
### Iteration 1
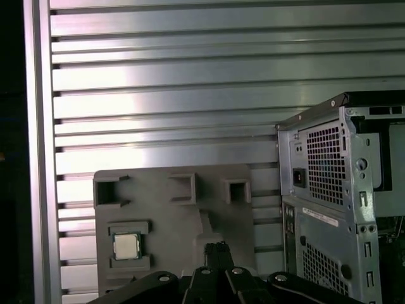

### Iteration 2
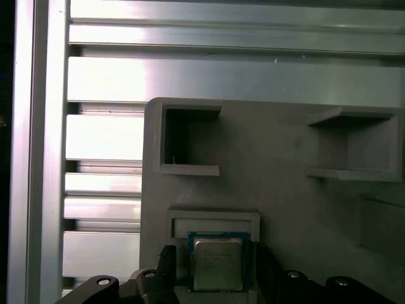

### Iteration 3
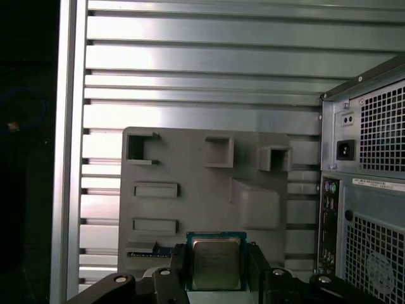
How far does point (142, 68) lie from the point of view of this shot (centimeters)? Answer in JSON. {"result_cm": 33.4}
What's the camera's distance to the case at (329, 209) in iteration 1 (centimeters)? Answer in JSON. {"result_cm": 24.2}
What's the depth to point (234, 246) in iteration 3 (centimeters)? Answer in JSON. {"result_cm": 14.9}
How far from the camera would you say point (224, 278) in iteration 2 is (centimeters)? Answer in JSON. {"result_cm": 15.0}
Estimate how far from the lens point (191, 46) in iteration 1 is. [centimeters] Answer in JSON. {"result_cm": 36.4}
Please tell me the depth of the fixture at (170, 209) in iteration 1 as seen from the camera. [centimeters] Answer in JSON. {"result_cm": 34.8}
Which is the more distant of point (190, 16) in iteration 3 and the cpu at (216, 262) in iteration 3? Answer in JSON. {"result": "point (190, 16) in iteration 3"}
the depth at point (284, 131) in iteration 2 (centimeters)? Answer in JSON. {"result_cm": 16.5}
